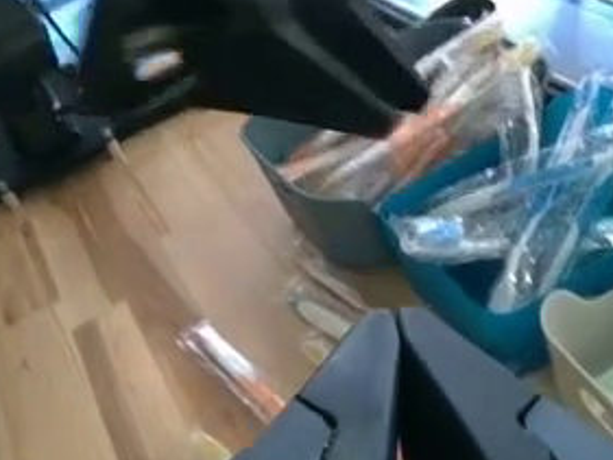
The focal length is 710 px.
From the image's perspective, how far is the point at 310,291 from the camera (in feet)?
1.581

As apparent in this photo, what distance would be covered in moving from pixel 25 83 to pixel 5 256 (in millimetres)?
161

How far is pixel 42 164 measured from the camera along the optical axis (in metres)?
0.681

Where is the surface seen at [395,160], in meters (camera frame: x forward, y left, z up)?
(0.501, -0.064, 0.050)

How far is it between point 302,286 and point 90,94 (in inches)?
10.38

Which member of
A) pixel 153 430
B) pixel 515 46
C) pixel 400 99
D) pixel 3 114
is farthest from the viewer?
pixel 3 114

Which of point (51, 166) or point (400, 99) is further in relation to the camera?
point (51, 166)

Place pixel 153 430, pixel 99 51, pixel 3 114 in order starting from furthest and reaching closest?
pixel 3 114 > pixel 153 430 > pixel 99 51

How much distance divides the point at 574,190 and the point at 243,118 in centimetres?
36.7

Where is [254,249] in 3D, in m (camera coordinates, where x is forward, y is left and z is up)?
(0.535, 0.039, -0.015)

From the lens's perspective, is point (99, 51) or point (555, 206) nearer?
point (99, 51)

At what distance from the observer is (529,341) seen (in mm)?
373

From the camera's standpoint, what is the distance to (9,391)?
0.494 meters

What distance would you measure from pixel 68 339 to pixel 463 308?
292 mm

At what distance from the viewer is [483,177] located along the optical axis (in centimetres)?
43.0

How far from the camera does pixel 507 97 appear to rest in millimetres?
464

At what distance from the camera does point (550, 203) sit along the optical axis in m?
0.401

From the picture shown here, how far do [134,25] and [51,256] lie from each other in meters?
0.398

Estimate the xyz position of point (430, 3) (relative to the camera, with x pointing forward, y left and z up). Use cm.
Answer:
(260.3, -46.8, 85.1)

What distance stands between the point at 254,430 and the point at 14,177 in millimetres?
391

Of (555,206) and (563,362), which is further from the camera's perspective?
(555,206)

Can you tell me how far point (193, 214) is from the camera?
58.9 cm

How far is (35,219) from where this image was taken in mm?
645
